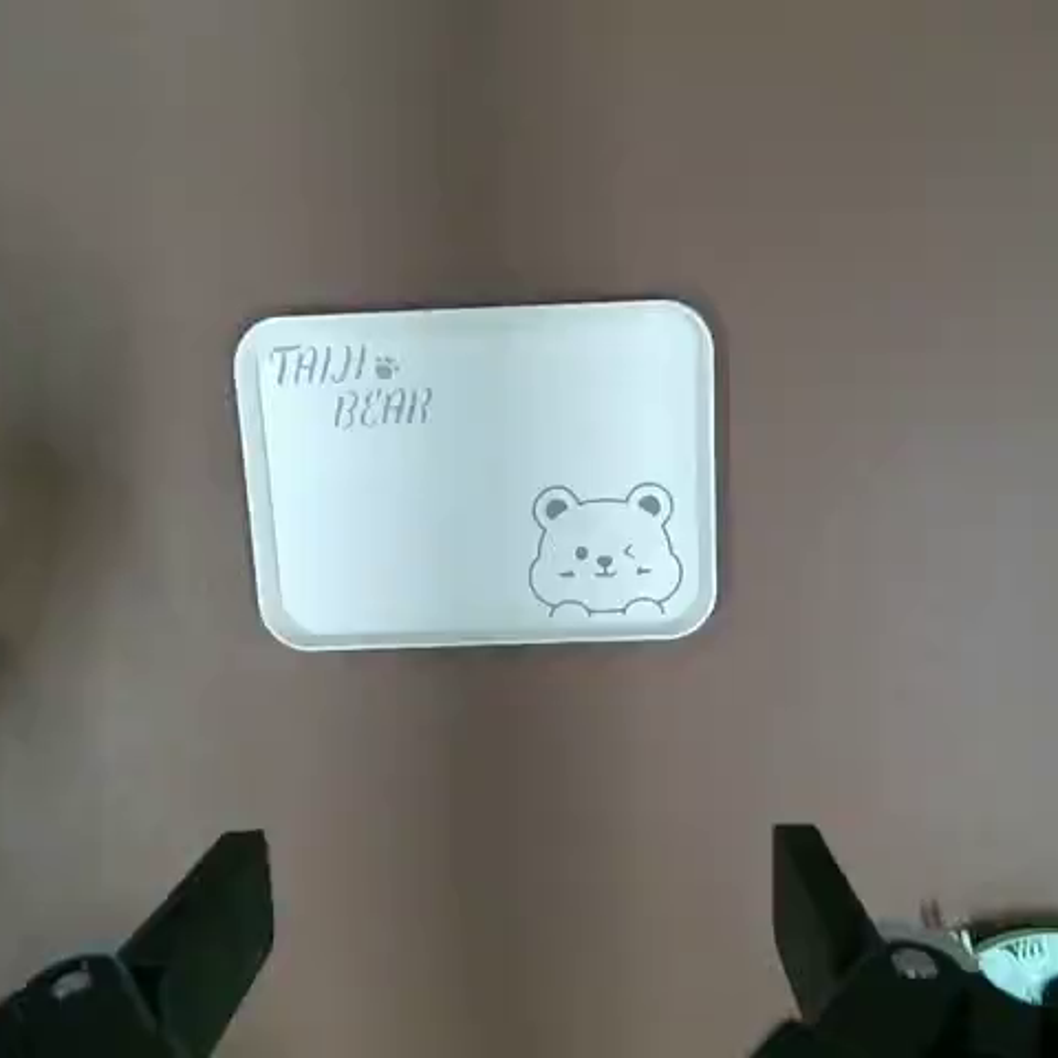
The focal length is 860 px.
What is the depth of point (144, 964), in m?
0.11
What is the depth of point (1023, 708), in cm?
58.4
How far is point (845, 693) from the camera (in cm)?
58.5
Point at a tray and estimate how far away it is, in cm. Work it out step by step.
Position in the image: (472, 474)
Edges: (248, 487), (713, 467)
Span in the image = sqrt((713 - 248)^2 + (487 - 467)^2) = 465 px
True span: about 30.8 cm
Distance from the camera = focal length * true span / span in the image = 860 * 30.8 / 465 = 57.0 cm
